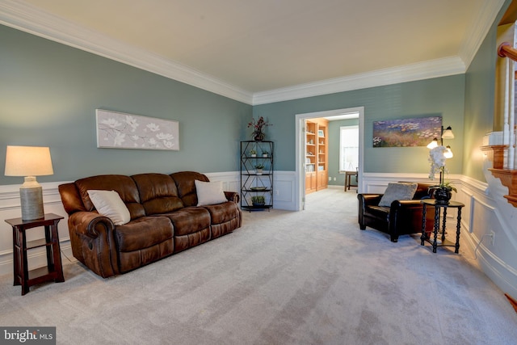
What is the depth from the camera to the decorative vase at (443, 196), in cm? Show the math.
Opposite edges: (433, 195), (451, 195)
Physical size parallel to the image plane ~ 23.4 cm
Apparent size = 451 - 433 = 18 px
Focal length ~ 240 px
Distance = focal length * physical size / apparent size = 240 * 23.4 / 18 = 312.0 cm
